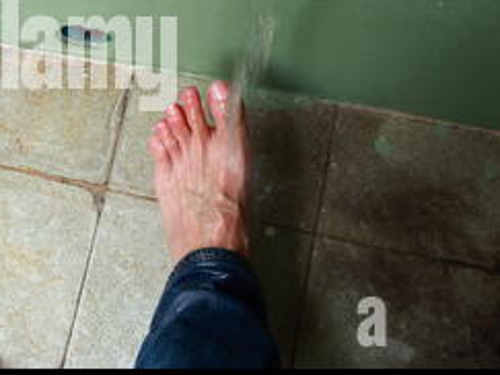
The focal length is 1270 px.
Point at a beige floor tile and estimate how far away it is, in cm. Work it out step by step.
Location: (147, 277)
Edge pixels: (83, 293), (305, 266)
Size in pixels = √((305 - 83)² + (293 - 266)²) = 224 px
Physical size ≈ 23.0 cm
Depth = focal length · physical size / size in pixels = 1270 · 23.0 / 224 = 130.4 cm
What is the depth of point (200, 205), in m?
1.27
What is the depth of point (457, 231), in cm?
129.6
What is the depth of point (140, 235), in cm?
132.4
